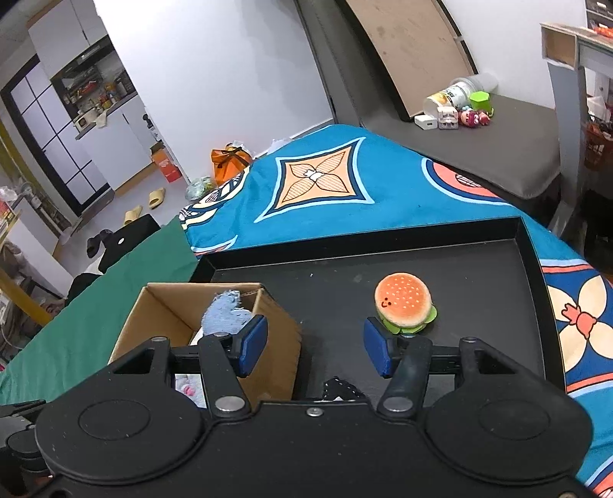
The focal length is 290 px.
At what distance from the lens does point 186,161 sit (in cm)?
131.0

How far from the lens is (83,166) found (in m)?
2.17

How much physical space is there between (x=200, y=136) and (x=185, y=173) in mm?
208

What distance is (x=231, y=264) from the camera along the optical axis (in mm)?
383

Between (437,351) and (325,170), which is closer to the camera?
(437,351)

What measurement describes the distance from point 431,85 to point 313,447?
754 millimetres

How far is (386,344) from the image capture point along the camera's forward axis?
93 mm

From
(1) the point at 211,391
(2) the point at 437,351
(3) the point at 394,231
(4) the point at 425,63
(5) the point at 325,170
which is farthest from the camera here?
(4) the point at 425,63

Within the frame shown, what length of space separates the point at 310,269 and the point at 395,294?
0.398 ft

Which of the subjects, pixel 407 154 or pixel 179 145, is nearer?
pixel 407 154

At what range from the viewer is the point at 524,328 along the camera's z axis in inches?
7.96

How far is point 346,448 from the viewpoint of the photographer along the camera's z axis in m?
0.04

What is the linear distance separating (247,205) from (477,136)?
466 mm

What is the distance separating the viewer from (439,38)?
1.866 ft

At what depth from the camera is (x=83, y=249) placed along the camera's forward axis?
5.899 ft

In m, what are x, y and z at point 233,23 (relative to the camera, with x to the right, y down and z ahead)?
(-0.390, -1.101, 1.002)

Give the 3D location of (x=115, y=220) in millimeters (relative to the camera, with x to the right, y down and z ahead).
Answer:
(-1586, -258, 1862)

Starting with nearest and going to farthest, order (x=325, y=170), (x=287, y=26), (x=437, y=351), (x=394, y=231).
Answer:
(x=437, y=351) → (x=394, y=231) → (x=325, y=170) → (x=287, y=26)

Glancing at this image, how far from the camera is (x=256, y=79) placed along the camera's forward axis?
124.1 centimetres

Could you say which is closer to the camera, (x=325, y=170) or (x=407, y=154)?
(x=407, y=154)

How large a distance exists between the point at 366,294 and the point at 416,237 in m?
0.08

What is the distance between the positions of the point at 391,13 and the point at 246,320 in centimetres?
76.6

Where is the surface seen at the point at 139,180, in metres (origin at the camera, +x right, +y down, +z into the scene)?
(-1.606, -0.662, 2.199)
